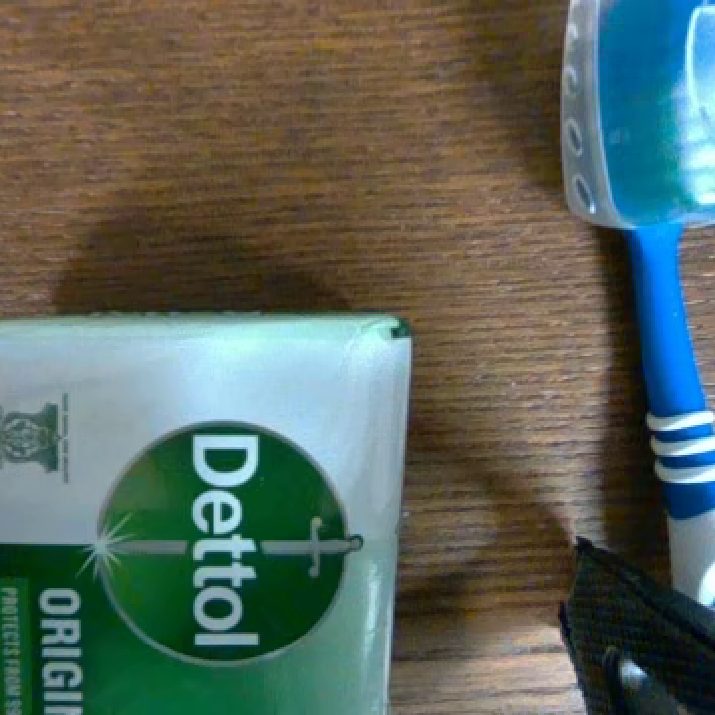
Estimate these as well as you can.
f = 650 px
For a student exercise: find the displacement, in the gripper frame, from the fingertips to the blue toothbrush @ (682, 80).
1. 5 centimetres to the left, 7 centimetres up, 1 centimetre forward
2. 5 centimetres to the left, 7 centimetres down, 1 centimetre forward
3. 5 centimetres to the right, 7 centimetres up, 1 centimetre forward
4. 5 centimetres to the right, 7 centimetres down, 1 centimetre forward
Answer:
3
